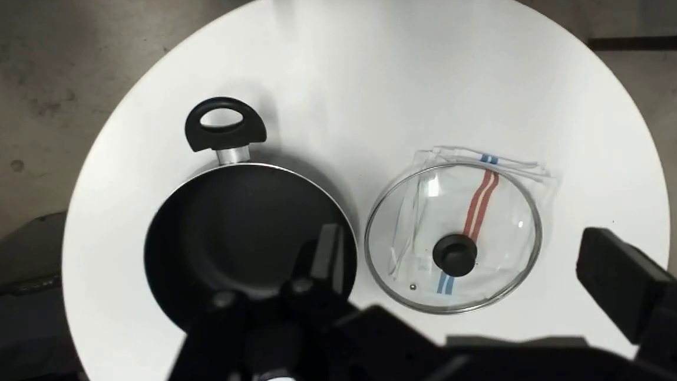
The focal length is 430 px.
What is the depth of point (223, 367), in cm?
8.6
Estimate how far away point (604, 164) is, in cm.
62.0
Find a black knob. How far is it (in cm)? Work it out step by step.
Pixel: (458, 259)
Edges: (432, 255), (476, 255)
Apparent span = 476 - 432 = 44 px
Real span ≈ 6.0 cm
Depth = focal length × real span / apparent span = 430 × 6.0 / 44 = 58.6 cm
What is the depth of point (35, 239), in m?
1.089
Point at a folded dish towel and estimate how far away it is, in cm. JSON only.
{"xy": [513, 164], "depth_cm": 60.8}
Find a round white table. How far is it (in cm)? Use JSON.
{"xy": [413, 67], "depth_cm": 55.7}
